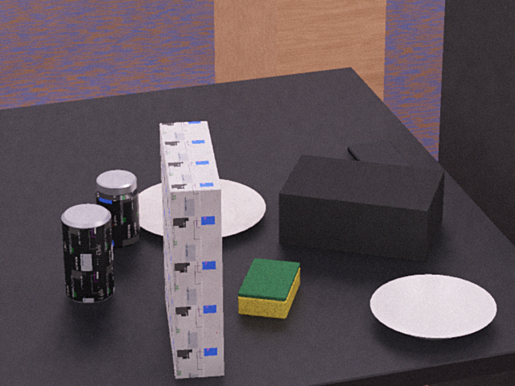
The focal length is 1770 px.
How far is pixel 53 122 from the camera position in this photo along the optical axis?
292.5 centimetres

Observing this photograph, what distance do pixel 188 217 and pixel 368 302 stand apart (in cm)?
37.3

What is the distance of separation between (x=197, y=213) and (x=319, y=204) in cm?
40.6

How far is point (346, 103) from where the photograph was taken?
2989mm

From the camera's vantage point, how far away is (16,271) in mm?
2472

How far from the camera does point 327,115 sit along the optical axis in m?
2.94

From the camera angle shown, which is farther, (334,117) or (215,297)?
(334,117)

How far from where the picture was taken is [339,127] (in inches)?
114.23

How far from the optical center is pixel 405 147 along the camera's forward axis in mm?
2830

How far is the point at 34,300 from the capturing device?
2.40 meters

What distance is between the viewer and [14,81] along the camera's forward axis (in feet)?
16.89

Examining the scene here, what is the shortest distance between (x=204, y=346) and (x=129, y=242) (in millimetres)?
364

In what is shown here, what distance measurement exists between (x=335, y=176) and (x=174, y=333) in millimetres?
463

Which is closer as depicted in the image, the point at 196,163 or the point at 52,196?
the point at 196,163

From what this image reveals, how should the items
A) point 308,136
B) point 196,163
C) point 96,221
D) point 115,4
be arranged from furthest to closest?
point 115,4, point 308,136, point 96,221, point 196,163

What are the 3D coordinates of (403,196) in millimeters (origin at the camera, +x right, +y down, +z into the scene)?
(205, 5, 2492)

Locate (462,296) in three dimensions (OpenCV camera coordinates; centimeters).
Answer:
(27.5, 13.9, 238.0)
